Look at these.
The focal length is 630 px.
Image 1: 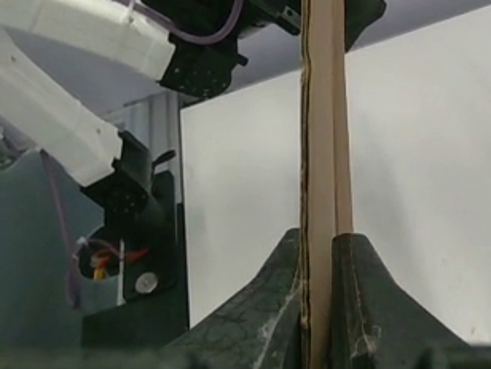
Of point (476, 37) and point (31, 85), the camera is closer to point (31, 85).
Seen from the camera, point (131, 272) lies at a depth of 32.6 in.
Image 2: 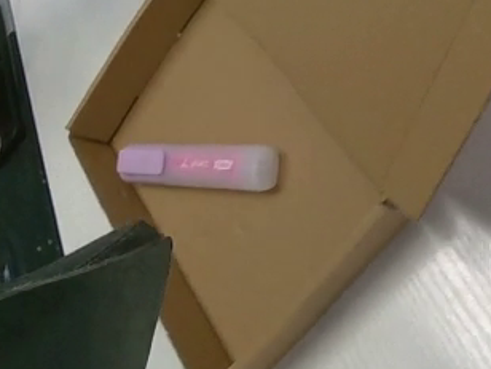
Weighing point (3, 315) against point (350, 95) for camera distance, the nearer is point (3, 315).
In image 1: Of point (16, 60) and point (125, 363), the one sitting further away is point (16, 60).
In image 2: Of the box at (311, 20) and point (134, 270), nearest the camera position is point (134, 270).
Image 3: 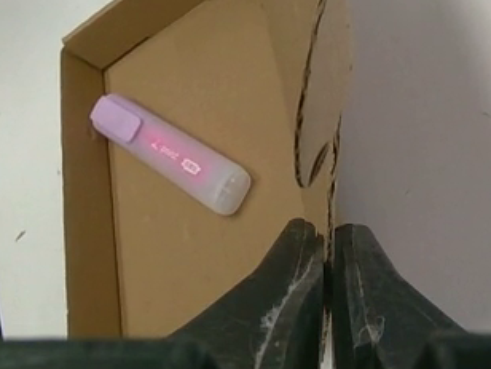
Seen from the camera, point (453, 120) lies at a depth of 10.0 in.
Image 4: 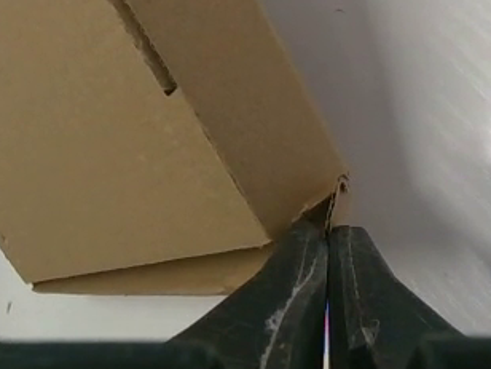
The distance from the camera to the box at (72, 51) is 7.0 in.
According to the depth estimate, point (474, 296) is 6.6 in from the camera.
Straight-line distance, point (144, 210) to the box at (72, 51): 2.0 in.
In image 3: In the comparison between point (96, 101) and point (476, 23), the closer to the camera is point (476, 23).
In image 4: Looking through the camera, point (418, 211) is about 7.0 in away.
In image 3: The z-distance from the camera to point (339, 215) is 10.9 in.
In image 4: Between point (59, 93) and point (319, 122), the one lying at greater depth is point (59, 93).
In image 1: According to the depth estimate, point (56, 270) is 34.9 in from the camera.
